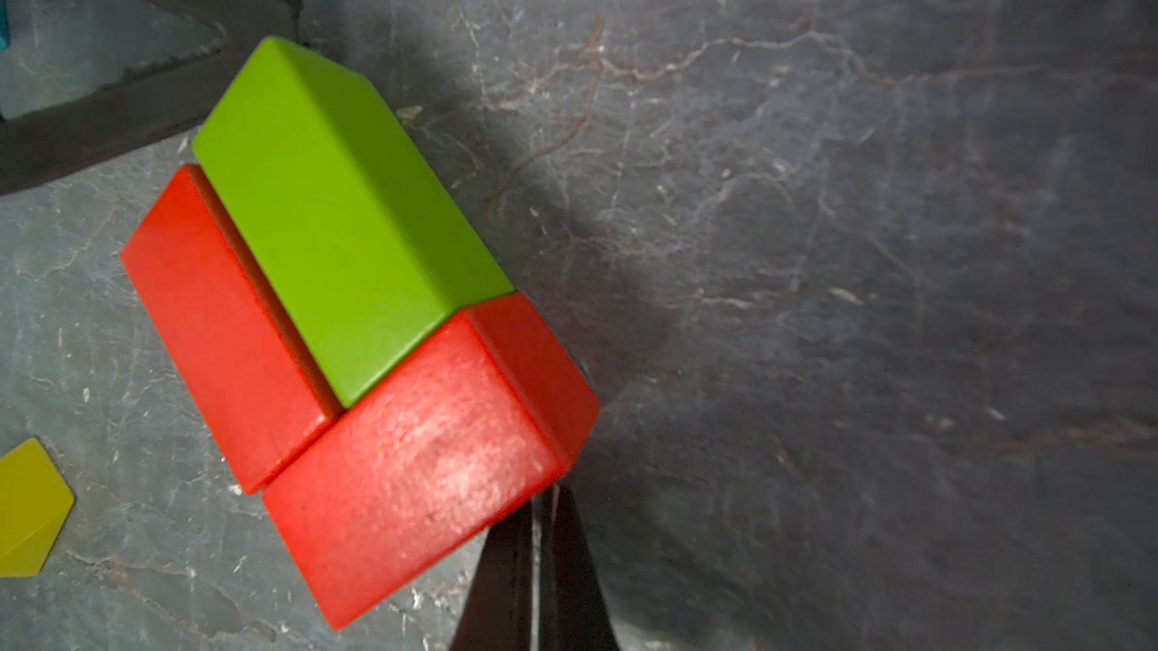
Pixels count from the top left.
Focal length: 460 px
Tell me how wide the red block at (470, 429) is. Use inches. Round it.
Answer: roughly 1 in
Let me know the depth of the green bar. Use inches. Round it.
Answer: roughly 3 in
